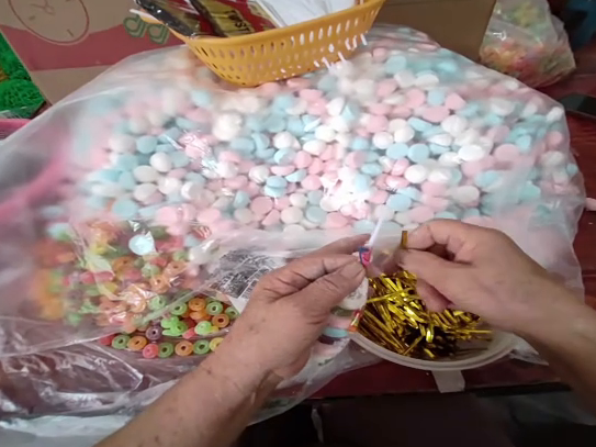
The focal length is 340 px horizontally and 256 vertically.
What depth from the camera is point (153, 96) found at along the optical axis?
0.394m

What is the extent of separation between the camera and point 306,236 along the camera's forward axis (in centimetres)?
39.9

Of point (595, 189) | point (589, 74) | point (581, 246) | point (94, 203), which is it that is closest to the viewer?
point (94, 203)

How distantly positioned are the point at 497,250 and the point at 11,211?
1.376ft

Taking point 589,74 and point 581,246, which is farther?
point 589,74

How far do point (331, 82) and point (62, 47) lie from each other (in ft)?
1.406

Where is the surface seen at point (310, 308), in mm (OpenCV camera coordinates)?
(7, 65, 197)

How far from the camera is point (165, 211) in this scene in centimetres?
34.8

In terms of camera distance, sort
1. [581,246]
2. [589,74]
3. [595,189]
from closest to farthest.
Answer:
[581,246], [595,189], [589,74]

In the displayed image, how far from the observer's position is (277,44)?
32.7cm

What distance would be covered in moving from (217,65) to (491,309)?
397 mm

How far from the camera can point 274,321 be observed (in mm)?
195

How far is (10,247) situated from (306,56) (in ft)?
1.280

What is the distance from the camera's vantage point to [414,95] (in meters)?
0.394

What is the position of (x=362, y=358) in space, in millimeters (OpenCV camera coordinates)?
(58, 160, 307)

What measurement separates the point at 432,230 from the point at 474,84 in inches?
11.51

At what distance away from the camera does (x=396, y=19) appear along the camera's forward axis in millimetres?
496

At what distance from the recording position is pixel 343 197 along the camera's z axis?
401 millimetres

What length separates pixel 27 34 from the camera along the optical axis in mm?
490

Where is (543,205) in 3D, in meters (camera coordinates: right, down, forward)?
(0.235, -0.022, 0.343)

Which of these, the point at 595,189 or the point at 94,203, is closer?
the point at 94,203

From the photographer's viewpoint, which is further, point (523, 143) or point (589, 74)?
point (589, 74)

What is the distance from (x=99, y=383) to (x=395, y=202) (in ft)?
1.284
